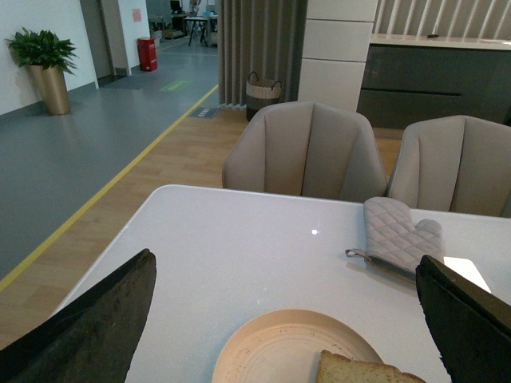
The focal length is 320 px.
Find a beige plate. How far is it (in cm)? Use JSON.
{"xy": [275, 349], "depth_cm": 45.0}
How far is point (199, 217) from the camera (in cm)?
74.8
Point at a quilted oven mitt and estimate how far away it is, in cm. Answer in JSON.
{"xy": [396, 242], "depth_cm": 61.7}
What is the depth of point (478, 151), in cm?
85.1
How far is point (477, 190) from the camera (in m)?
0.88
